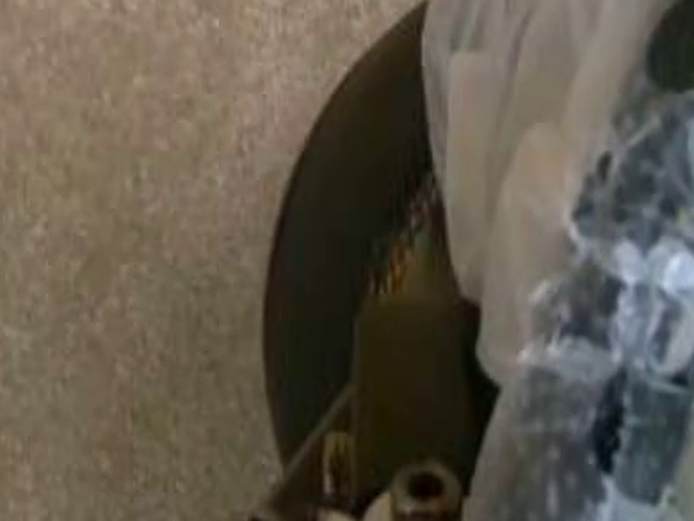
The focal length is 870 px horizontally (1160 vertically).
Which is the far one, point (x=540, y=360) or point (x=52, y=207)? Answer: point (x=52, y=207)
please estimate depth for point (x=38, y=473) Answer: 14.2 inches
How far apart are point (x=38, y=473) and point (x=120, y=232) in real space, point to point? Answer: 3.4 inches
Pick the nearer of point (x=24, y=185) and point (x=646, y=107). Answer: point (x=646, y=107)
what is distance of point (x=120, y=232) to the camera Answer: 15.5 inches
